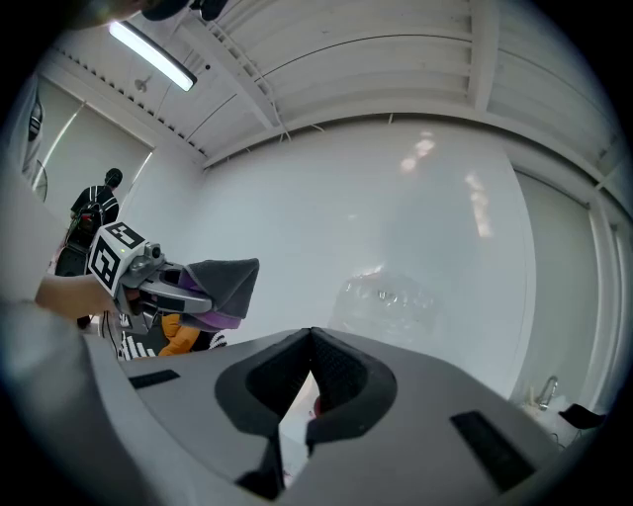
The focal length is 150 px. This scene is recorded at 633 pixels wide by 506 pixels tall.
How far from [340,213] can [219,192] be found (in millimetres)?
1697

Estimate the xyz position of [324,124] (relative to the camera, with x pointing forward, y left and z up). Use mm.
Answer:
(1234, -86, 1321)

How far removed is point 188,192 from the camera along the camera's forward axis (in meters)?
1.95

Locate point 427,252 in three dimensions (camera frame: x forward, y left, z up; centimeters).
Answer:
(63.0, -54.3, 0.7)

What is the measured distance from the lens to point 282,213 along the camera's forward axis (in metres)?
1.08

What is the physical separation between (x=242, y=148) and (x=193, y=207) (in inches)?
48.64

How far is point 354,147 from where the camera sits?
1000 millimetres

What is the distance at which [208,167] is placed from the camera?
86.10 inches

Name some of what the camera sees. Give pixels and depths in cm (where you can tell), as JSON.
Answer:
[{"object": "bottle", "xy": [388, 300]}, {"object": "cloth", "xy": [226, 281], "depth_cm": 19.8}]

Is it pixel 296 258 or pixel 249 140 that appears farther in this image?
pixel 249 140

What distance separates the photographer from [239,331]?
3.090 feet

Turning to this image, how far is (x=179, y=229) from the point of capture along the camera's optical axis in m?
1.95

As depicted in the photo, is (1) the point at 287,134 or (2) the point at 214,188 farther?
(2) the point at 214,188

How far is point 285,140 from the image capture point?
1404mm

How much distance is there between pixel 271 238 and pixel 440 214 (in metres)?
1.07

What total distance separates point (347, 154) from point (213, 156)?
2.41 m

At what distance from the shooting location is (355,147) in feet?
3.27

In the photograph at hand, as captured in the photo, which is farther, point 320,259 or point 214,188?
point 214,188
